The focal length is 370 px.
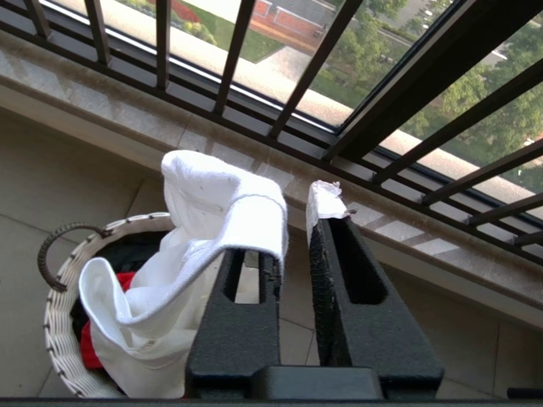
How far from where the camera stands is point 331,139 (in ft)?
2.773

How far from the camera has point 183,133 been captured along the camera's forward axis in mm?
842

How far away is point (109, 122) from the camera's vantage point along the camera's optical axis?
2.711ft

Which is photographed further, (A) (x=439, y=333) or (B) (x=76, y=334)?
(A) (x=439, y=333)

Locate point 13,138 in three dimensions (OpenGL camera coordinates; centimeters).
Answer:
(-72.2, 18.3, -99.4)

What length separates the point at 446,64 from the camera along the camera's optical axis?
1.739 feet

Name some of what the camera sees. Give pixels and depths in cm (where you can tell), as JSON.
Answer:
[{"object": "white T-shirt", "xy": [189, 272]}, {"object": "round white woven basket", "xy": [59, 316], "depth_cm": 64.1}]

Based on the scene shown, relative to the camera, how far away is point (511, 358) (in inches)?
49.09

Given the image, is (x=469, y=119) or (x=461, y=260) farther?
(x=461, y=260)

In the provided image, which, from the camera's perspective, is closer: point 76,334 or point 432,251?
point 76,334

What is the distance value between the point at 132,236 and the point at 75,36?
1.565 feet

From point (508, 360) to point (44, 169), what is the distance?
1.580 meters

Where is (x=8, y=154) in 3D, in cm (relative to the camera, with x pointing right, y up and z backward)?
(-73.0, 13.8, -98.5)

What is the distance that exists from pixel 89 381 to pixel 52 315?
13.4 cm

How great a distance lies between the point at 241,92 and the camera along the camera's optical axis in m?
0.839

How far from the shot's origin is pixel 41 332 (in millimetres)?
907

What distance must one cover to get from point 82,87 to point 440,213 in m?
0.882

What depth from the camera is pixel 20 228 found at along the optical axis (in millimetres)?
957
